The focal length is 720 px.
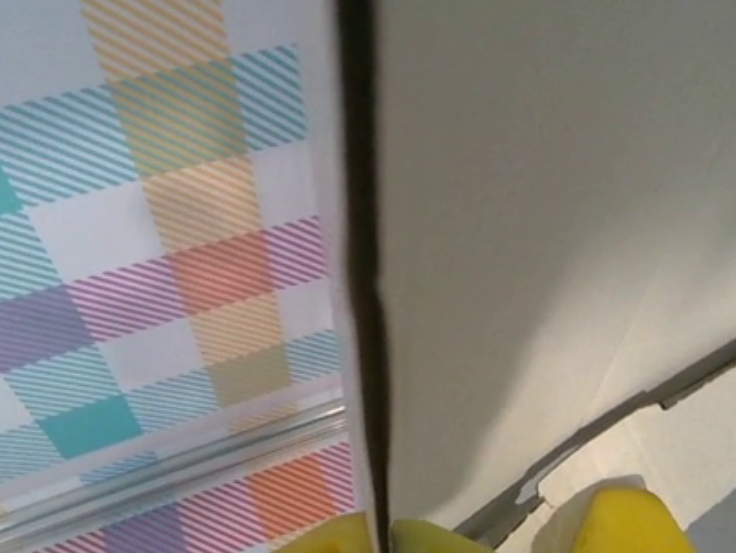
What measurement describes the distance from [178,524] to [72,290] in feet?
1.171

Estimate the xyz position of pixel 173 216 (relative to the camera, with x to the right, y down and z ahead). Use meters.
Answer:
(-0.162, -0.049, 0.601)

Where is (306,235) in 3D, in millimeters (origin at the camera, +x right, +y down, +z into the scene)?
(-57, -38, 670)

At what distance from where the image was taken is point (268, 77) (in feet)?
1.760

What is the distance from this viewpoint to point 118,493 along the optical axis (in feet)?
2.761

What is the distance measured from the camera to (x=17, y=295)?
60.1 centimetres

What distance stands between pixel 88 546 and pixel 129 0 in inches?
24.77

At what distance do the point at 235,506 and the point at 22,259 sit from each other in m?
0.414

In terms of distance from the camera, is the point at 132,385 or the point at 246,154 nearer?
the point at 246,154

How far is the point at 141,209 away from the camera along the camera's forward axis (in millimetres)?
585

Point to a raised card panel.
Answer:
(623, 121)

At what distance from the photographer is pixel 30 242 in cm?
56.8

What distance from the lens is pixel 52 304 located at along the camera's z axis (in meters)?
0.622

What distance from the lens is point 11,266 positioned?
1.896 ft

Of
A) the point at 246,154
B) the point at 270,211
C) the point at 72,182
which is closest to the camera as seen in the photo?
the point at 72,182

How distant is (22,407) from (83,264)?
0.199m

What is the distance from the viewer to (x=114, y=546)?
822 millimetres

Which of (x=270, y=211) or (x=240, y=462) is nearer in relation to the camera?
(x=270, y=211)
